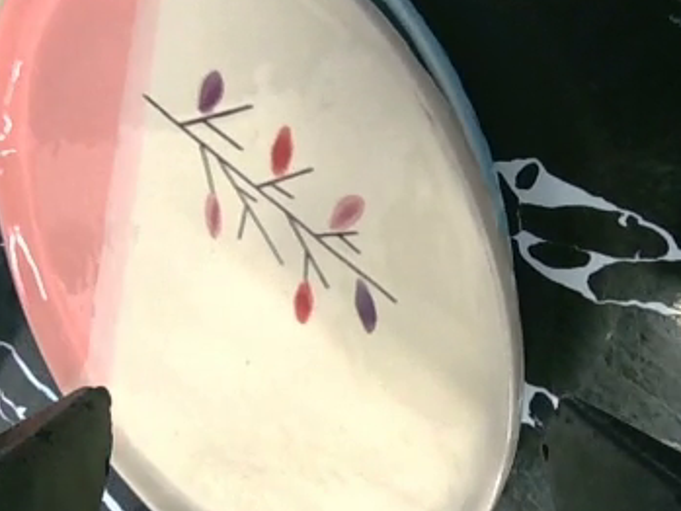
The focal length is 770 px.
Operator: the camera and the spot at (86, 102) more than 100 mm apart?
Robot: Yes.
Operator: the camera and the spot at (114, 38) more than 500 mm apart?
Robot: No.
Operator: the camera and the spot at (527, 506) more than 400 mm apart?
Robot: No.
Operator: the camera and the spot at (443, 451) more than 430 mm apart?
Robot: No.
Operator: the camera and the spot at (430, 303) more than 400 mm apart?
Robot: No.
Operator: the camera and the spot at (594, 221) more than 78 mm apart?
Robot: Yes.
